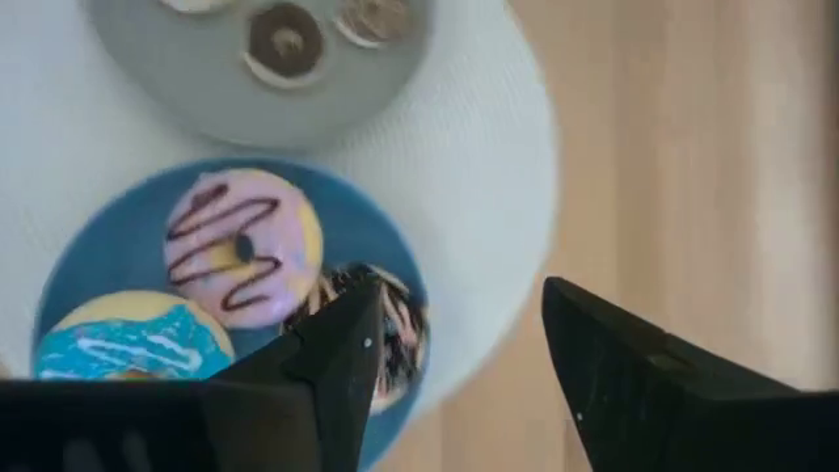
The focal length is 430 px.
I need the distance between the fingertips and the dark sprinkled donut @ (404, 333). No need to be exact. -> The dark sprinkled donut @ (404, 333) sits 13 cm from the gripper's fingertips.
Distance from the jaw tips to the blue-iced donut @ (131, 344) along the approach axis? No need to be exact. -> The approach depth from the fingertips to the blue-iced donut @ (131, 344) is about 6 cm.
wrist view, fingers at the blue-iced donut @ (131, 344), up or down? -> In my own camera frame, to point at the blue-iced donut @ (131, 344) I have to go down.
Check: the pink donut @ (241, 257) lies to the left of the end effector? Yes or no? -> Yes
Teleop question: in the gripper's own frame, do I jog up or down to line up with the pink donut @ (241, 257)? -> To aim directly at the pink donut @ (241, 257), the end effector must shift, in its own frame, down.
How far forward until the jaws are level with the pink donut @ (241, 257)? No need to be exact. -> Only counting the approach direction, the pink donut @ (241, 257) is forward of the fingertip plane by 10 cm.
